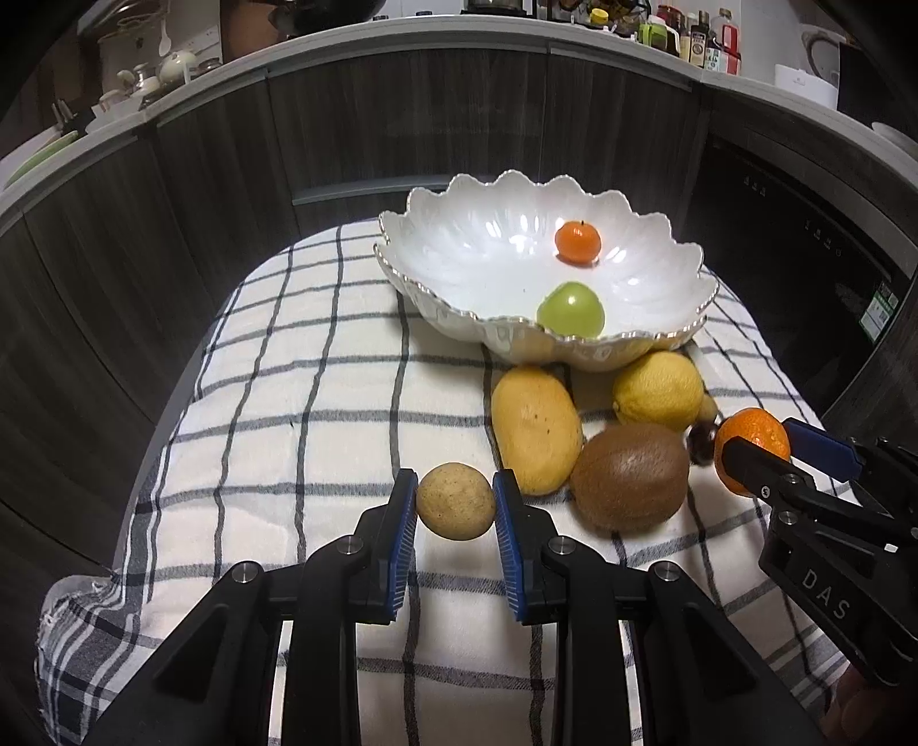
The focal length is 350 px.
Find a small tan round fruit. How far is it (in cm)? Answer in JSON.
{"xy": [457, 506], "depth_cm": 10.2}
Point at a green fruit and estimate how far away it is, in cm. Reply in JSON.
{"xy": [572, 309], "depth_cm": 22.2}
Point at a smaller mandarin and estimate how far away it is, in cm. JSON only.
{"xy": [578, 244], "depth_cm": 31.2}
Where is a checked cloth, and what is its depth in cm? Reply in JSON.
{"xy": [323, 387], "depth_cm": 24.1}
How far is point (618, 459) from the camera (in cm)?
15.3
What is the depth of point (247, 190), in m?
0.659
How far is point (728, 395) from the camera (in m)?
0.228
